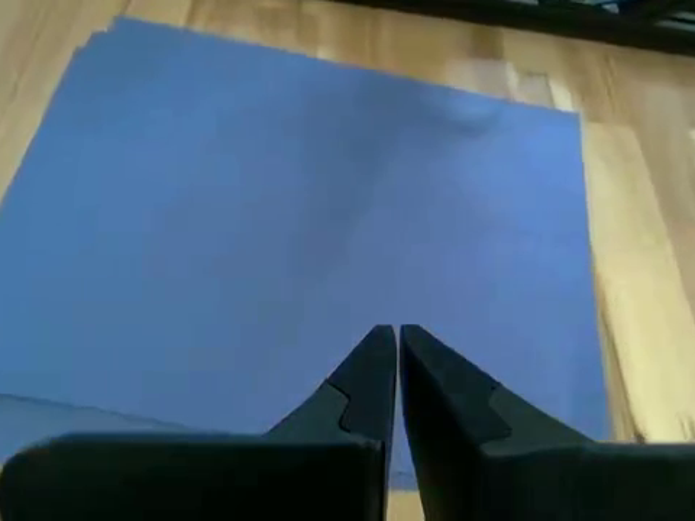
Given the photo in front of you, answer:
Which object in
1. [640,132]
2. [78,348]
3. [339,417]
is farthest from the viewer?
[640,132]

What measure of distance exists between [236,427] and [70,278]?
0.10 metres

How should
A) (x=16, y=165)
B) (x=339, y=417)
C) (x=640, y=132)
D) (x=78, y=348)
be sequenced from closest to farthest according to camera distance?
(x=339, y=417) < (x=78, y=348) < (x=16, y=165) < (x=640, y=132)

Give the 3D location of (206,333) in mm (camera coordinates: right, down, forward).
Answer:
(-61, 32, 205)

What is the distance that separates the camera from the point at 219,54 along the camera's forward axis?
276 mm

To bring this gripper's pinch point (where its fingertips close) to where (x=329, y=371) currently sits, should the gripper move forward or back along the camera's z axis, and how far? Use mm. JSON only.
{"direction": "forward", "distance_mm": 96}

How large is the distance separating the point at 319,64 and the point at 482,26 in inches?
4.82

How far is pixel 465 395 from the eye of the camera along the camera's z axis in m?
0.07

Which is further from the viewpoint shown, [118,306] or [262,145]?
[262,145]

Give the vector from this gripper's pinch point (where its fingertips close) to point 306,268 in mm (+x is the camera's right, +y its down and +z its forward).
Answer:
(-31, -16, 115)

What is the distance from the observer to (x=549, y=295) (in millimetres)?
233

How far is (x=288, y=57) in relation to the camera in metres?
0.28

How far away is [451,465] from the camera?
2.65 inches

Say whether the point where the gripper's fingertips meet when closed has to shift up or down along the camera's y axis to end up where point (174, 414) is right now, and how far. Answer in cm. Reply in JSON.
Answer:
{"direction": "down", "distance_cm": 4.2}

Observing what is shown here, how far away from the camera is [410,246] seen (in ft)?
0.77

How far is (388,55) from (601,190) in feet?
0.50

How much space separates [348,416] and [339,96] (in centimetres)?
24.0

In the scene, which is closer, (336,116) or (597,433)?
(597,433)

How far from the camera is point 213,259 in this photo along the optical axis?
220mm

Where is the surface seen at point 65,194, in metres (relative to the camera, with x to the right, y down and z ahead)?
(-0.135, -0.032, 0.225)

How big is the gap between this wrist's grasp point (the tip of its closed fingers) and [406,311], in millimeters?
112

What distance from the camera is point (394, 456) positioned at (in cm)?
19.3

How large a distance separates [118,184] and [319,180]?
0.10 m

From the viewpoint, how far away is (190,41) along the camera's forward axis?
277 mm

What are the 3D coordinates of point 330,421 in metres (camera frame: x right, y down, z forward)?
(-0.002, 0.021, 0.061)

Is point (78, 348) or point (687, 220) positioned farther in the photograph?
point (687, 220)
